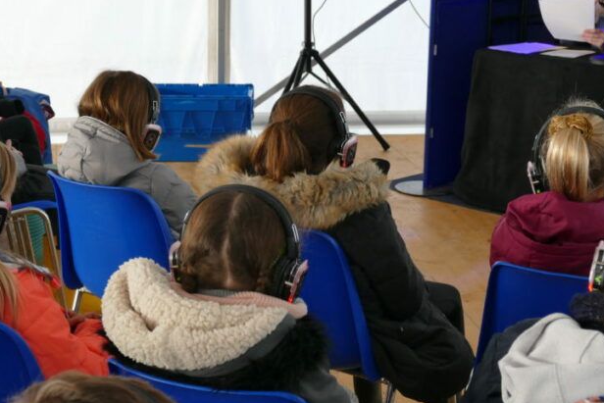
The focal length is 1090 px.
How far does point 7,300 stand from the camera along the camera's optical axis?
2183mm

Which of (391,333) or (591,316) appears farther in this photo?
(391,333)

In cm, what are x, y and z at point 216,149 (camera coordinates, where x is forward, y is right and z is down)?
(288, -23, -14)

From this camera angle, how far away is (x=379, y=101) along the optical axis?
772 cm

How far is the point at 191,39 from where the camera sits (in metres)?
7.38

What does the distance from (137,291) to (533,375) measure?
66 centimetres

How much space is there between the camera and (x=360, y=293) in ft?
9.00

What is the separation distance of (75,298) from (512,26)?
11.4 ft

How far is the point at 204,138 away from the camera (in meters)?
6.65

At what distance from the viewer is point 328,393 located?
180cm

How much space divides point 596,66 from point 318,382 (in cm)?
363

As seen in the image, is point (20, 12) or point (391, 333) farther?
point (20, 12)

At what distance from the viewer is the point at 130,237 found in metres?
3.10

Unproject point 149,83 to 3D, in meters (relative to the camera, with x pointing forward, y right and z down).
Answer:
(3.37, -0.47, -0.37)

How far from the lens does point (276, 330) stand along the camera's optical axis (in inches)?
68.4

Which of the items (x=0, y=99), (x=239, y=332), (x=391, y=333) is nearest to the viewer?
(x=239, y=332)

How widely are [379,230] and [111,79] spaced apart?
1.09 m

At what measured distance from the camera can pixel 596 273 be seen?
1916mm

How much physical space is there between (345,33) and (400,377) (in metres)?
5.00

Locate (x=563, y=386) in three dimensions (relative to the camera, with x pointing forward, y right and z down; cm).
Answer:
(172, 40, 28)

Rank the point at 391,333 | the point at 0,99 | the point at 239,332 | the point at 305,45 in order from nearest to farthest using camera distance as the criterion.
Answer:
the point at 239,332
the point at 391,333
the point at 0,99
the point at 305,45

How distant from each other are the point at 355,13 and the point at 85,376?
21.2 feet

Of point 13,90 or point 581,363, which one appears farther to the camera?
point 13,90
